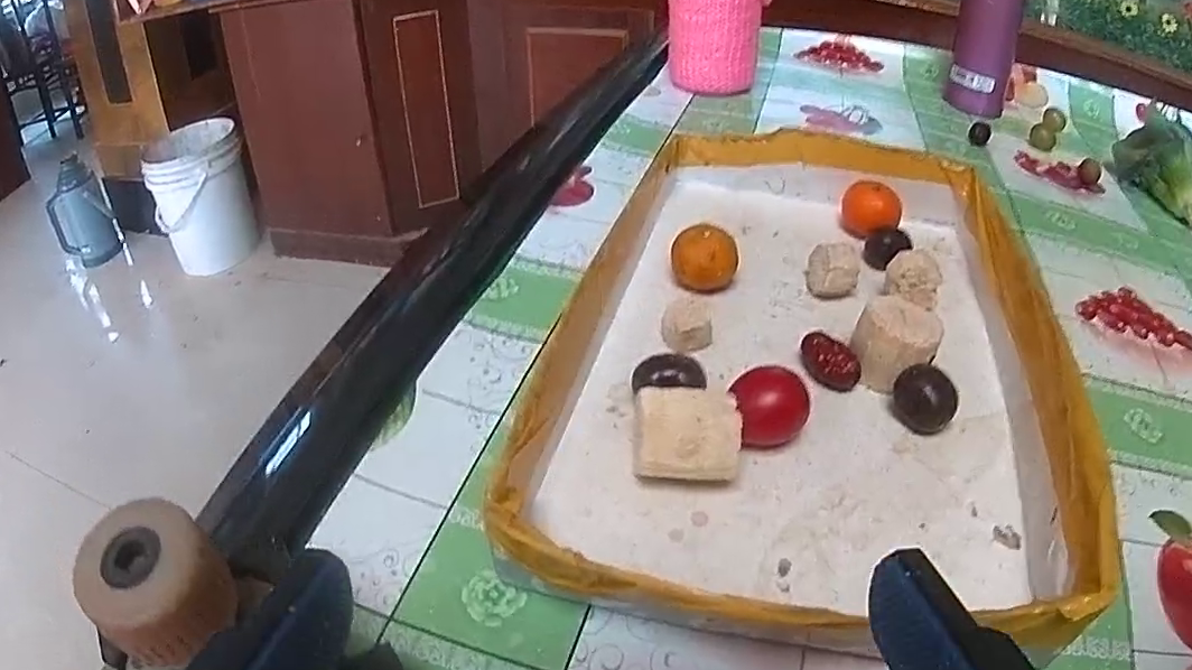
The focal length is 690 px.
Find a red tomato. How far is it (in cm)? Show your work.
Pixel: (771, 407)
Edges: (762, 366), (782, 447)
Span in the image = sqrt((782 - 762)^2 + (447 - 366)^2) = 83 px
Real span: about 3.0 cm
Distance = focal length * real span / span in the image = 690 * 3.0 / 83 = 24.9 cm
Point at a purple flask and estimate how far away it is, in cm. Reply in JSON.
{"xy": [992, 1], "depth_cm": 48.4}
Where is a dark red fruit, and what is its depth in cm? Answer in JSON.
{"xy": [829, 360], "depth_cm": 27.0}
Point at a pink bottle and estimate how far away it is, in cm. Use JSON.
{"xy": [715, 1], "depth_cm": 48.5}
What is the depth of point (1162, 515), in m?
0.214
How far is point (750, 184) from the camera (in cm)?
39.8
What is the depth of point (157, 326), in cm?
153.9
